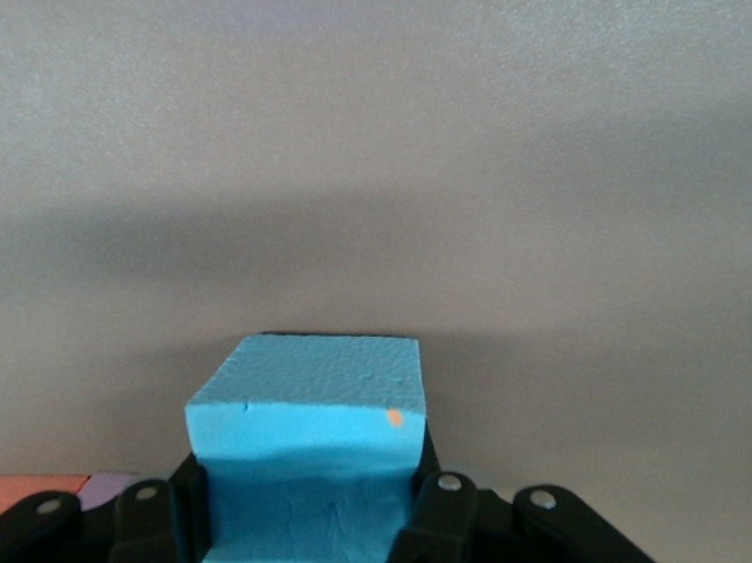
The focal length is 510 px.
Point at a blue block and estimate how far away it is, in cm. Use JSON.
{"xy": [307, 425], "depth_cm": 11.4}
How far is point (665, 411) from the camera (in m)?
0.173
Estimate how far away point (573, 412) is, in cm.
17.7
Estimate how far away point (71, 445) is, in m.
0.199
